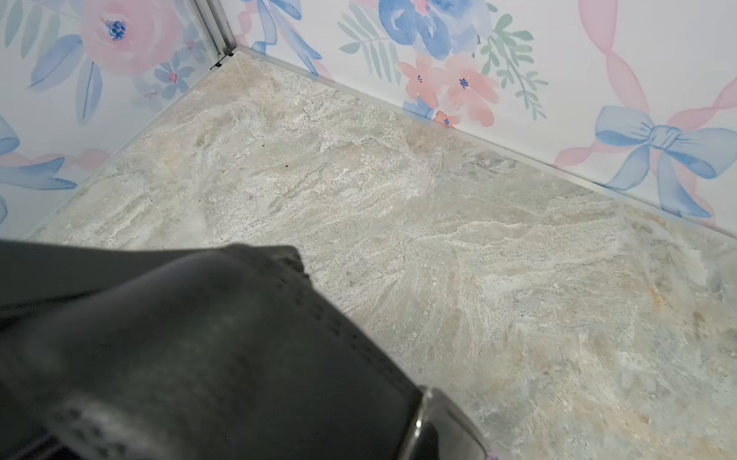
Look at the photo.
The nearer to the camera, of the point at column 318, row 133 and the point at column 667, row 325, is the point at column 667, row 325.
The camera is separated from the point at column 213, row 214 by 21.8 inches.
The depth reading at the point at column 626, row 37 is 15.3 inches.
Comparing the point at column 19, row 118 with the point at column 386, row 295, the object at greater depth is the point at column 19, row 118.
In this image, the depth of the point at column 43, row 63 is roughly 23.7 inches.
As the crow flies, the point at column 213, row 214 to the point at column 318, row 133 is 6.8 inches.
